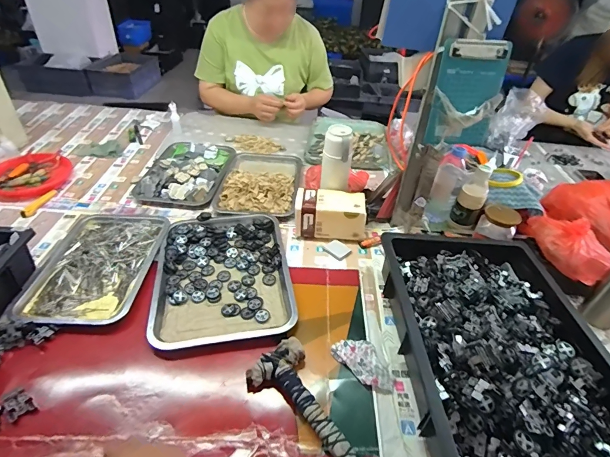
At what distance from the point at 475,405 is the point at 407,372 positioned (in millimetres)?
121

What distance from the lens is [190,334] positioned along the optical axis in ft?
2.124

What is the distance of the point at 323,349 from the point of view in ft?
2.073

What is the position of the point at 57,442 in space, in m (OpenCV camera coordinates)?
(-0.336, 0.290, 0.499)

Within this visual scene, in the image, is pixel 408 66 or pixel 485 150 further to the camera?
pixel 485 150

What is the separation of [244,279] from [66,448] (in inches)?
14.75

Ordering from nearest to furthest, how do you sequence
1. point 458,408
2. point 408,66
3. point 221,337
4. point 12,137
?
point 458,408 < point 221,337 < point 408,66 < point 12,137

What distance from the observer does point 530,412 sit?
1.618 ft

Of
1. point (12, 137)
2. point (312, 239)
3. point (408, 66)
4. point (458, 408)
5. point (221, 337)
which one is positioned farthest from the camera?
point (12, 137)

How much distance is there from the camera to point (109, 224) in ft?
2.848

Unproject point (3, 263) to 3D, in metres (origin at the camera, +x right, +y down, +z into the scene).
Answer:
(-0.533, 0.062, 0.650)

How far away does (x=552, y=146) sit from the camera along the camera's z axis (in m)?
1.321

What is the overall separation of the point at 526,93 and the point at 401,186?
0.692 metres

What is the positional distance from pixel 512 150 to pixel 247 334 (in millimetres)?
1047

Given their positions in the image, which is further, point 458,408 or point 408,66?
point 408,66

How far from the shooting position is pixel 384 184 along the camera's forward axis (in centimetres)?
85.5

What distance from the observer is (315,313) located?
2.261 ft

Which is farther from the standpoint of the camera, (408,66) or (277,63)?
(277,63)

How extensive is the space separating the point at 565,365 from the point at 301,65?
1205 millimetres

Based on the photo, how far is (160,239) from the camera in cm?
81.8

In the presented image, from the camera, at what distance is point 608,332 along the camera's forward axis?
27.65 inches

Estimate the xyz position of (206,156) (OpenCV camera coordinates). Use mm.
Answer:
(-303, -222, 1132)

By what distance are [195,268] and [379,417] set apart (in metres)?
0.450
